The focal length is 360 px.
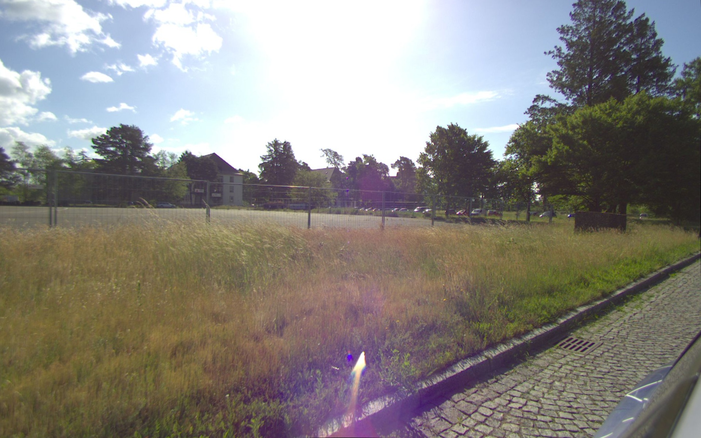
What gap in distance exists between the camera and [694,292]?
24.3 feet

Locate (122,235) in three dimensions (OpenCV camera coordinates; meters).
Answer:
(-3.72, 0.33, 6.04)

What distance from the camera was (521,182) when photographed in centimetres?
3609

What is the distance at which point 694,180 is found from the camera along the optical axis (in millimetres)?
28248

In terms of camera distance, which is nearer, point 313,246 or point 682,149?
point 313,246

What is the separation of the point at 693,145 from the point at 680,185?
614 cm

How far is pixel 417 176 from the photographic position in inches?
1946

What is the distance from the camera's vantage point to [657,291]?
7450 mm

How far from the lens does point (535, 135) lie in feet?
118

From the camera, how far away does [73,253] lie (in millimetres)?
4603

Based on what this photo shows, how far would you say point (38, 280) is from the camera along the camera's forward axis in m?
3.96

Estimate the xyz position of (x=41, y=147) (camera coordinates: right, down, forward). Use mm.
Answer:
(-65098, -13836, 77418)

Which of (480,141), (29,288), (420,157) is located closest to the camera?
(29,288)

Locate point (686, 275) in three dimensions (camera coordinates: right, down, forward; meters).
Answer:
(8.57, 1.48, 9.11)

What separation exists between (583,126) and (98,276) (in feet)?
116

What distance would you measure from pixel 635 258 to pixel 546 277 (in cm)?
548

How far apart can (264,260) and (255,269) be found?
31cm

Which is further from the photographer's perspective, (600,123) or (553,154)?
(553,154)

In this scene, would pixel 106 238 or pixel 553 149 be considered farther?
pixel 553 149

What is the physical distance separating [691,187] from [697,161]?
1891 mm

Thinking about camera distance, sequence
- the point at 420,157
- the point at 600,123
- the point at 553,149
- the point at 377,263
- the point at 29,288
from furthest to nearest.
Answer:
the point at 420,157
the point at 553,149
the point at 600,123
the point at 377,263
the point at 29,288

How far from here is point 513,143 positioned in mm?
38585

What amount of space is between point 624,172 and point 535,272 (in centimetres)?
2895
